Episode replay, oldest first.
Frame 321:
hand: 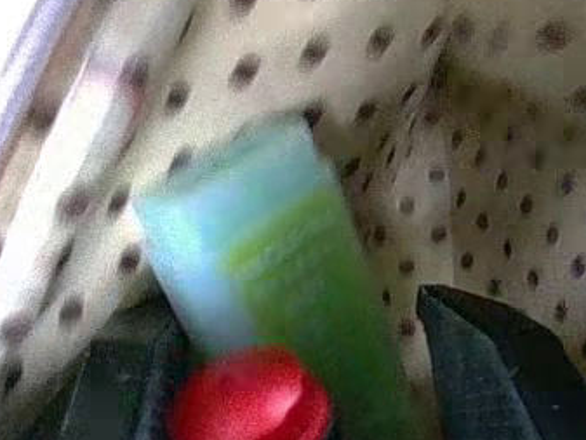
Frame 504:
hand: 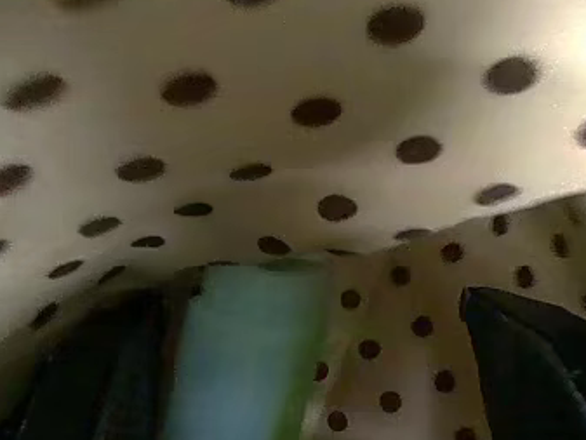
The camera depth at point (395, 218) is 81 millimeters.
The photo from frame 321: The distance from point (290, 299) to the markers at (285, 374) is 13 millimeters.
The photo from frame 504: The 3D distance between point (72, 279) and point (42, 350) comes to 11 millimeters.
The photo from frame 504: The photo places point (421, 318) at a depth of 119 millimeters.
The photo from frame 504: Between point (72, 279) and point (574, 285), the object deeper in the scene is point (574, 285).
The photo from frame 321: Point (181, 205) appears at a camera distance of 78 millimeters.
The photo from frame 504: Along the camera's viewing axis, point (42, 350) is 82 millimeters out.
